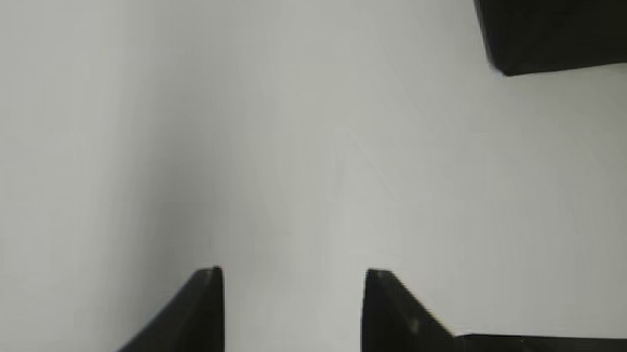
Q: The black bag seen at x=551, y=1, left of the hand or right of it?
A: Right.
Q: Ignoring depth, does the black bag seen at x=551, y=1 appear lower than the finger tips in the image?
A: No.
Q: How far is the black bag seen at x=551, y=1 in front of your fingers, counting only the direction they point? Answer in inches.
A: Around 9.2 inches.
